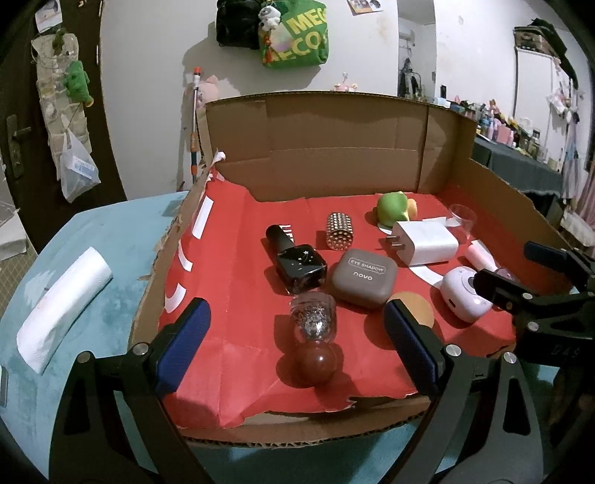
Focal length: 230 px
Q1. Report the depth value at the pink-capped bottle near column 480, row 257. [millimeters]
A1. 177 millimeters

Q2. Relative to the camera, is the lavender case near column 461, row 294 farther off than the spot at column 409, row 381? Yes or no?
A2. Yes

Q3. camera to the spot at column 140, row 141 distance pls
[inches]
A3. 41.1 inches

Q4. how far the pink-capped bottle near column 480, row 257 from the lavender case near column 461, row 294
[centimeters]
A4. 7.4 centimeters

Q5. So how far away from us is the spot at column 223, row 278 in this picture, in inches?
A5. 6.6 inches

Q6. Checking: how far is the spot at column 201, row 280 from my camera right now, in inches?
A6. 6.1 inches

